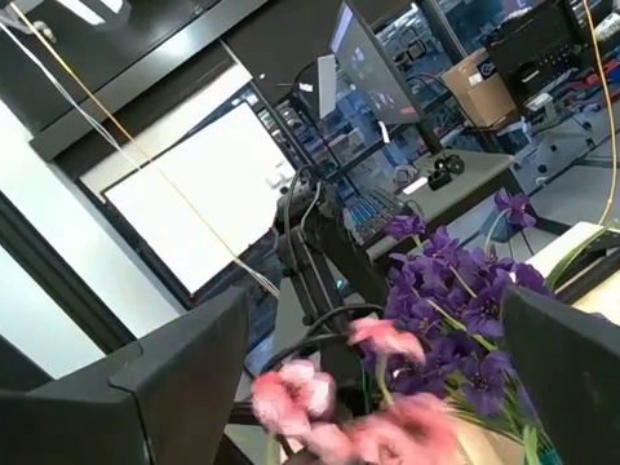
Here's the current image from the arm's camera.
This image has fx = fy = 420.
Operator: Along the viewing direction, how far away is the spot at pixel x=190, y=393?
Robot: 0.07 meters.
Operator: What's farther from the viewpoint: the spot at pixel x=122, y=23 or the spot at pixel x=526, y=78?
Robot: The spot at pixel x=122, y=23.
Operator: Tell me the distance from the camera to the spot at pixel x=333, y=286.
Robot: 0.50 meters.
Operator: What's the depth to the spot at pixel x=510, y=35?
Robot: 2.08 meters.
